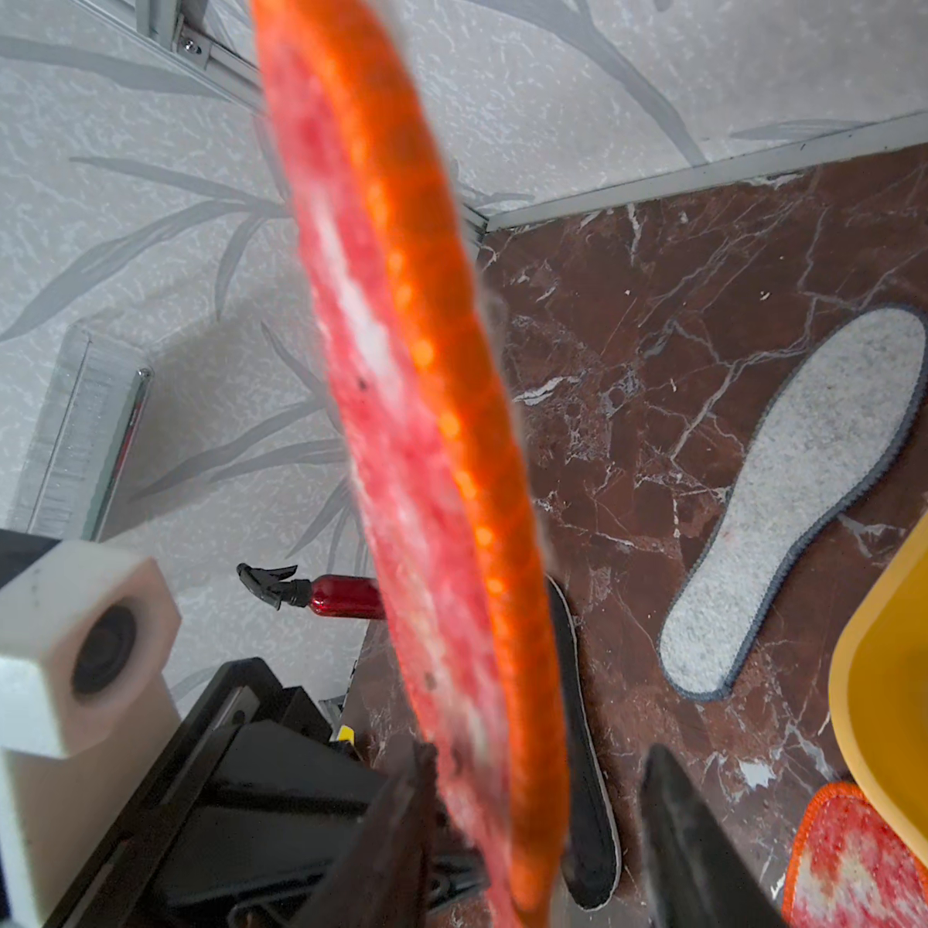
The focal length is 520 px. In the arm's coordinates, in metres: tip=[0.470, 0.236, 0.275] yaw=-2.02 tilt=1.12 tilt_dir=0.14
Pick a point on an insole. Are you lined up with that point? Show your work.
Insole: pixel (830, 433)
Going straight down, the gripper lands at: (926, 722)
Offset right in the picture: about -0.018 m
Offset up in the picture: about 0.147 m
Picture right, in the arm's axes = (cos(yaw), sin(yaw)) = (cos(-2.02), sin(-2.02)) = (-0.434, -0.901)
Picture up, in the arm's axes = (-sin(yaw), cos(yaw)) = (0.901, -0.434)
Move = offset right * picture right + offset up * picture up = -0.018 * (-0.434, -0.901) + 0.147 * (0.901, -0.434) = (0.140, -0.048) m
Goal = tip + move = (0.470, 0.236) + (0.140, -0.048) = (0.610, 0.188) m
Distance to move = sqrt(0.140^2 + (-0.048)^2) = 0.148 m
Lined up (within 0.02 m)? 0.148 >= 0.02, so no
